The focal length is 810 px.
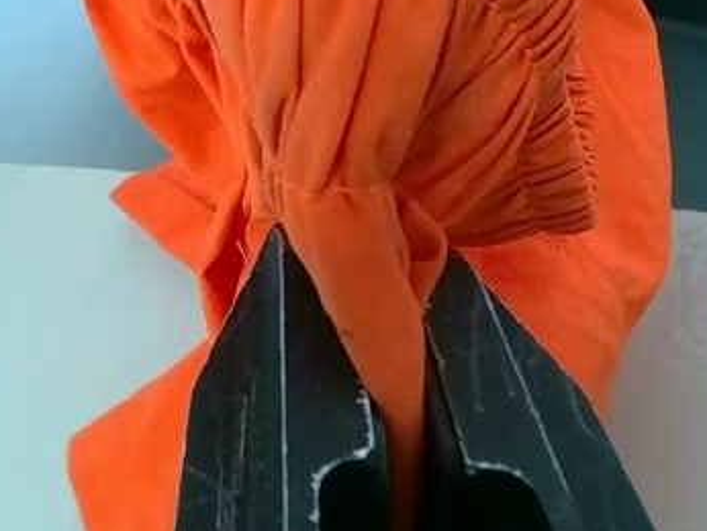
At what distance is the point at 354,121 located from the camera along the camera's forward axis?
0.06 m

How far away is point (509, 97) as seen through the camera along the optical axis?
71 millimetres

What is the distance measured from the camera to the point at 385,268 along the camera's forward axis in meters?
0.06

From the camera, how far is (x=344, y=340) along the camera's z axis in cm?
6.3

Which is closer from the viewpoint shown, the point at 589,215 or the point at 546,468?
the point at 546,468

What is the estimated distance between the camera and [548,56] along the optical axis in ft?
0.23

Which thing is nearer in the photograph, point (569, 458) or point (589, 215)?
point (569, 458)

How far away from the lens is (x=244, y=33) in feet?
0.20

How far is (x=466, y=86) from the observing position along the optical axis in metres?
0.07

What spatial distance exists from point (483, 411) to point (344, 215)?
1.8cm

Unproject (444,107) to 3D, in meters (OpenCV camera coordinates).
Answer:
(0.008, -0.014, 0.070)

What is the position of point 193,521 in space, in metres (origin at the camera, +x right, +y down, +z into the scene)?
(-0.011, 0.017, 0.056)

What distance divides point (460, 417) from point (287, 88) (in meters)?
0.03

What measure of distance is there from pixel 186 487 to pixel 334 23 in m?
0.04

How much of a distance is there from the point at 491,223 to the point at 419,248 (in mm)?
22

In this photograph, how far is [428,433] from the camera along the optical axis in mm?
64

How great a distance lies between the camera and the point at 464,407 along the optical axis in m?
0.06

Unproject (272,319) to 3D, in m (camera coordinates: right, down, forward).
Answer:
(-0.006, 0.004, 0.064)
